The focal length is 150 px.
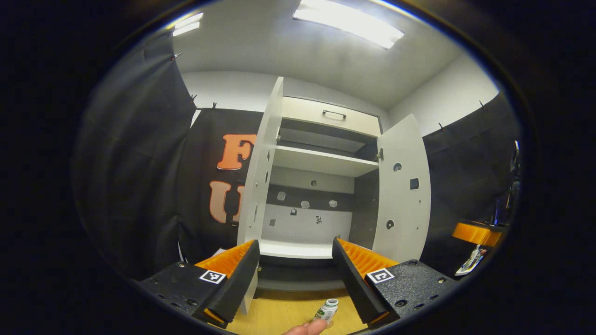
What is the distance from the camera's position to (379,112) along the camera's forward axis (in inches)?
82.69

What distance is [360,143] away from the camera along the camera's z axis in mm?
707

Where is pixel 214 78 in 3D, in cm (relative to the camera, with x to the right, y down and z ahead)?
(-131.2, -164.6, 167.0)

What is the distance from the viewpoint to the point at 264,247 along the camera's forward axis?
51.2 centimetres

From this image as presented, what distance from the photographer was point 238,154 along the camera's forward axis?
924 mm

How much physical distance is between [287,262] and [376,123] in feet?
3.231

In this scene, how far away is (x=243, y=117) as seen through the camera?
3.357 feet

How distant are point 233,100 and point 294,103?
1.452 meters

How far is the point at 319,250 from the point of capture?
1.832 ft

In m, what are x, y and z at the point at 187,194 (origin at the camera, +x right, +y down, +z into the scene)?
(-0.702, 0.177, 0.756)

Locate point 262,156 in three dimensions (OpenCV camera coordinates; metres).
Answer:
(-0.076, -0.033, 0.319)

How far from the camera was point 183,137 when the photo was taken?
811 millimetres

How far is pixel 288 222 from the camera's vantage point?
0.733 m

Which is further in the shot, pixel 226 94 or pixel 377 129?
pixel 226 94

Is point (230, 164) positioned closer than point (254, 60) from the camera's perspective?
Yes

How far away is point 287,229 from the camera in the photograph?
722mm

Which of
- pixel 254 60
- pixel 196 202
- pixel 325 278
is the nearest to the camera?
pixel 325 278

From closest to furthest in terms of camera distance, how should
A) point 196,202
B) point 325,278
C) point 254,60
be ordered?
point 325,278, point 196,202, point 254,60

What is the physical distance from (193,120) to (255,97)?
0.993 m

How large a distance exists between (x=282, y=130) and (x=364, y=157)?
1.480 ft

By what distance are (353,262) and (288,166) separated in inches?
27.59

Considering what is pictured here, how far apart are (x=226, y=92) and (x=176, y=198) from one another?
1717 mm

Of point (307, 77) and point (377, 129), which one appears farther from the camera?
point (307, 77)
